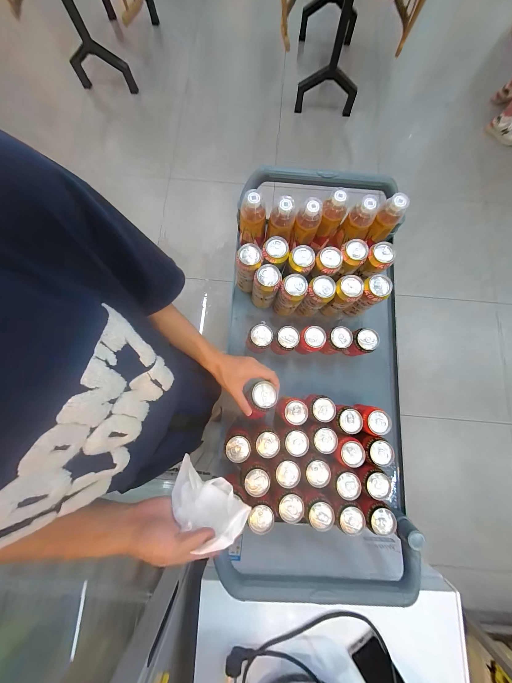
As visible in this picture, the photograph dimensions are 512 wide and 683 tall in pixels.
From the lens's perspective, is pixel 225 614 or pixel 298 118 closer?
pixel 225 614

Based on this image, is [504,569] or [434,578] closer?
[434,578]

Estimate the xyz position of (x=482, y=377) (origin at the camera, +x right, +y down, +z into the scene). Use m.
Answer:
(1.451, 0.217, 1.476)

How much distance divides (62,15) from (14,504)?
2.882 meters

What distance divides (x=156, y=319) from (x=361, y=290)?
0.442 m

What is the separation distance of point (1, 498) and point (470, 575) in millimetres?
2066

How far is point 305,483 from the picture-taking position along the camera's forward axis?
0.527 metres

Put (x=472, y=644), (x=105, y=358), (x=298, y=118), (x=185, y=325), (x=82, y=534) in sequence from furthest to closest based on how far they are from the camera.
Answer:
1. (x=298, y=118)
2. (x=472, y=644)
3. (x=185, y=325)
4. (x=82, y=534)
5. (x=105, y=358)

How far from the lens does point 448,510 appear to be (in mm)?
1338

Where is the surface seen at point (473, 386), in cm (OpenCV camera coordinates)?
(139.4, 27.2, 147.6)

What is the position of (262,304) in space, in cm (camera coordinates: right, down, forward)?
(1.9, -10.9, 64.1)

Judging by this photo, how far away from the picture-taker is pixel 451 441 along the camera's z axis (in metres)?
1.443

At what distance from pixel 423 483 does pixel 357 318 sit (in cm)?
130.1

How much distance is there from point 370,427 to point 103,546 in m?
0.527

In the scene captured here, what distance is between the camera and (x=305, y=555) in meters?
0.715

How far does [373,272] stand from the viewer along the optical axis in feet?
1.871

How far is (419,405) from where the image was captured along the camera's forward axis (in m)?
1.454

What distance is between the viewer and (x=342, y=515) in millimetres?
510

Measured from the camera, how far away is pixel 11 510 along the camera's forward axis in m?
0.205

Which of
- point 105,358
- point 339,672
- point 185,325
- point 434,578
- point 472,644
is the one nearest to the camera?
point 105,358

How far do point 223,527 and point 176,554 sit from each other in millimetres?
73

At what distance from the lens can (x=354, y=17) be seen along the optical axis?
1.422 m

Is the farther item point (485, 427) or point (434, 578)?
point (485, 427)
